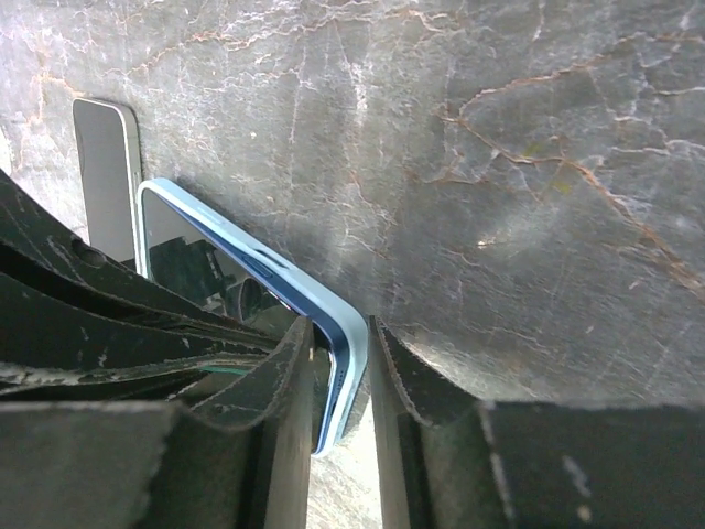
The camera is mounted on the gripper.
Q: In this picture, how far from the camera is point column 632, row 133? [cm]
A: 9 centimeters.
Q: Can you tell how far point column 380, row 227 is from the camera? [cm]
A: It's about 14 centimeters away.
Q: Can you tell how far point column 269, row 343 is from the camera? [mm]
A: I'd say 149 millimeters.
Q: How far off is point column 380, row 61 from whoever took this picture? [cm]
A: The camera is 13 centimeters from point column 380, row 61.
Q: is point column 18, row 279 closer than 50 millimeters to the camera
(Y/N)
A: N
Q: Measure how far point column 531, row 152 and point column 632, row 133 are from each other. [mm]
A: It's about 22 millimeters.
